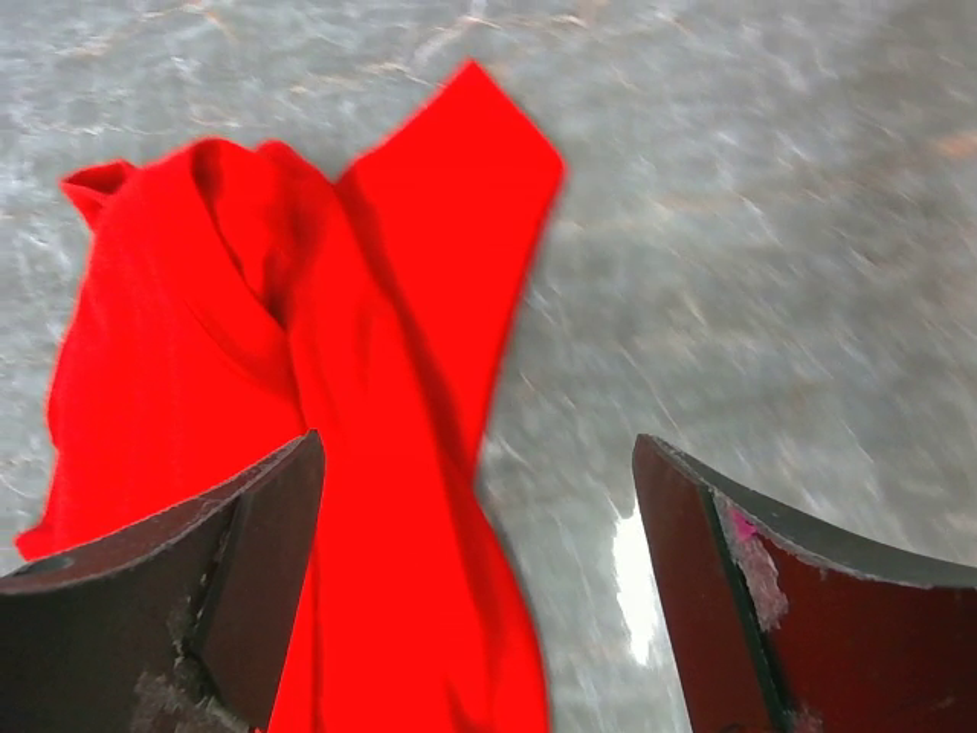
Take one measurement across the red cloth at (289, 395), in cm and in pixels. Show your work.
Real size ≈ 18.4 cm
Endpoints: (52, 388), (488, 401)
Size in pixels = √((488 − 52)² + (401 − 388)²) = 436 px
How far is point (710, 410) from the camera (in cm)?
24.4
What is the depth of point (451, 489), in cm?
23.6
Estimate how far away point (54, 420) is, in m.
0.255
